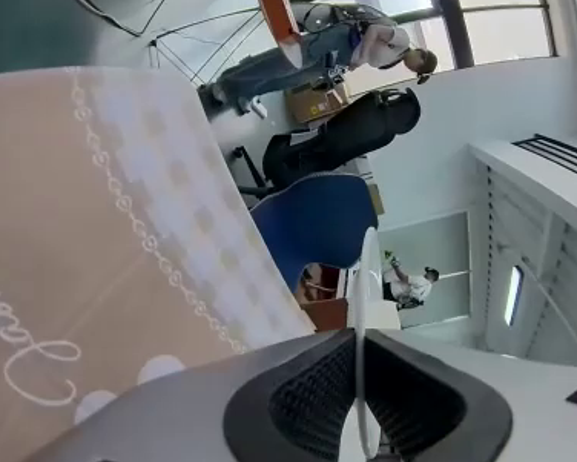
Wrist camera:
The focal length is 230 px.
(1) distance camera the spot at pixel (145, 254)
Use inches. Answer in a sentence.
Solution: Along the camera's viewing axis, the spot at pixel (145, 254) is 9.2 in out.
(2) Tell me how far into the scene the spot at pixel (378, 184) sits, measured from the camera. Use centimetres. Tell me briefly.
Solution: The spot at pixel (378, 184) sits 335.3 cm from the camera.
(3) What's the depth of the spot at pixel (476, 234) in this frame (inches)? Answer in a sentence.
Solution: Looking through the camera, the spot at pixel (476, 234) is about 126.4 in away.
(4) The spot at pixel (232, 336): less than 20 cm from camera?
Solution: No.
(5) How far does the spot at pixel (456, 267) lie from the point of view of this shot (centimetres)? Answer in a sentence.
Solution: Looking through the camera, the spot at pixel (456, 267) is about 371.3 cm away.
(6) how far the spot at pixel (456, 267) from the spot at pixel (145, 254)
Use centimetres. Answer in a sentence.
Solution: The segment joining the spot at pixel (456, 267) and the spot at pixel (145, 254) has a length of 490.1 cm.
